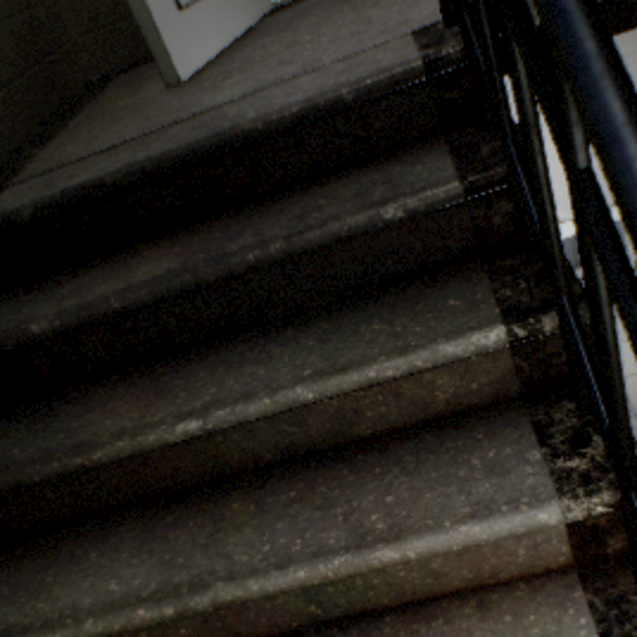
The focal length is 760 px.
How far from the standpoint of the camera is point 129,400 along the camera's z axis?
1.67 meters

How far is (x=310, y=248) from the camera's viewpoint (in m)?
1.64

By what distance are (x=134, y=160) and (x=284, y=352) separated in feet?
2.22

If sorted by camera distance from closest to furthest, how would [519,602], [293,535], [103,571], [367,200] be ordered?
[519,602]
[293,535]
[103,571]
[367,200]

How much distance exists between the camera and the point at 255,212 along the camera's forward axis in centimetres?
186

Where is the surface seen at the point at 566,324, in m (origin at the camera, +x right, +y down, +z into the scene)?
(0.41, 0.02, 1.24)

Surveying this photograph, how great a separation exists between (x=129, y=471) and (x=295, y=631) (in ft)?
1.61

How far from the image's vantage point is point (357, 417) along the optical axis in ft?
4.96

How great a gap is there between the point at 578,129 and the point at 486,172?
2.41ft

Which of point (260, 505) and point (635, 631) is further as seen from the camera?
point (260, 505)

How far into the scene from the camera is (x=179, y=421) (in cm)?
151

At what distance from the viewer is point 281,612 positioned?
1361 mm

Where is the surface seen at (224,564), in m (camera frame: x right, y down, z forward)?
(-0.17, 0.46, 1.36)

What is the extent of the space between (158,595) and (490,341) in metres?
0.77

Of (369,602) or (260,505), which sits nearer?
(369,602)

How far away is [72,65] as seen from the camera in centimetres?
345

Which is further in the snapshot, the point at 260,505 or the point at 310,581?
the point at 260,505

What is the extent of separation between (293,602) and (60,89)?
2557mm

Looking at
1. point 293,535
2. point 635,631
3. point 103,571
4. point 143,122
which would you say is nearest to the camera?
point 635,631

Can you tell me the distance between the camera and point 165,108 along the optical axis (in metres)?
2.40

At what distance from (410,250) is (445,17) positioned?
620mm

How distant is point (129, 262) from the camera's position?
6.18 ft

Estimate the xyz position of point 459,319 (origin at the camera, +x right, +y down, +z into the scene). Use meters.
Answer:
(0.27, 0.01, 1.46)
